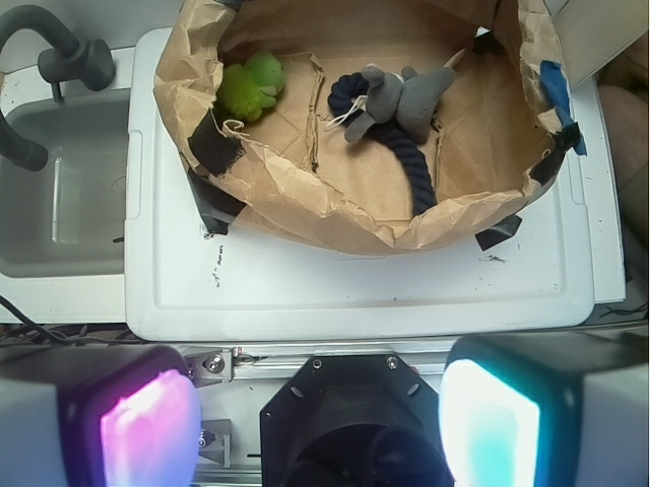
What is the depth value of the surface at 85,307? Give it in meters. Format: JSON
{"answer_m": 0.313}
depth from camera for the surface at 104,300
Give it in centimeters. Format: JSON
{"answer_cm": 31.3}
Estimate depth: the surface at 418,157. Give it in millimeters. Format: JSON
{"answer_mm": 272}
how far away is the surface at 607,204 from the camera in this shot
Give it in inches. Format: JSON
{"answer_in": 11.4}
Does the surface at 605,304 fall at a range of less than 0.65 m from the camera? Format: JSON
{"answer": true}
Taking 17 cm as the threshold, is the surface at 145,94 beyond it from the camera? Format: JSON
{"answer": true}
